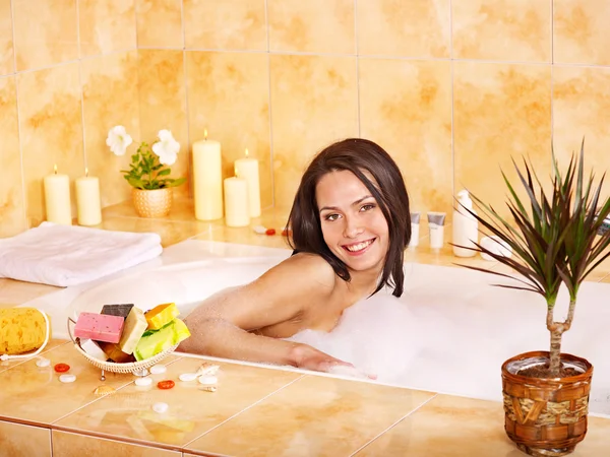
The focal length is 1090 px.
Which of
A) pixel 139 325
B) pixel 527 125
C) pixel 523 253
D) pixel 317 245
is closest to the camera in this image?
pixel 523 253

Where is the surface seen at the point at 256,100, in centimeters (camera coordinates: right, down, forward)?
(-16, -41, 352)

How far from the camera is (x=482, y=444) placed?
1.76 meters

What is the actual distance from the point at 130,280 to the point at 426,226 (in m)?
0.94

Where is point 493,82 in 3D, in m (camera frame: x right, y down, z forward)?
(0.54, -0.42, 3.14)

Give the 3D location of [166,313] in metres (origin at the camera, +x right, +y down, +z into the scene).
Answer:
(-0.26, 0.16, 2.05)

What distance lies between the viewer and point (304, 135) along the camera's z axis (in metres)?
3.47

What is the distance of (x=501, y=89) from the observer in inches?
123

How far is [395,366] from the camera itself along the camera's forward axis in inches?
103

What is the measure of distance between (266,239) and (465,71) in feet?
2.49

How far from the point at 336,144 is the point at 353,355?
0.50m

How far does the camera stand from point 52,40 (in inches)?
130

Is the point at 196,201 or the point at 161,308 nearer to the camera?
the point at 161,308

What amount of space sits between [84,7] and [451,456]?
2201 millimetres

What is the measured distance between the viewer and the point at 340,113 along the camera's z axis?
3.39 meters

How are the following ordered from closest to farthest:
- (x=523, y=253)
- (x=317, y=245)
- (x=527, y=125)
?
(x=523, y=253) → (x=317, y=245) → (x=527, y=125)

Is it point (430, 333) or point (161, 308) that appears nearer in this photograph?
point (161, 308)

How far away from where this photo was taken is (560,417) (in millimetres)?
1642

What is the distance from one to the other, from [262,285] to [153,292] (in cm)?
50

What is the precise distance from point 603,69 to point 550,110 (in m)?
0.19

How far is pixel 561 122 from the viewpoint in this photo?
306 cm

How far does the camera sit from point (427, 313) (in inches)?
110

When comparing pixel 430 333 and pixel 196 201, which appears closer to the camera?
pixel 430 333
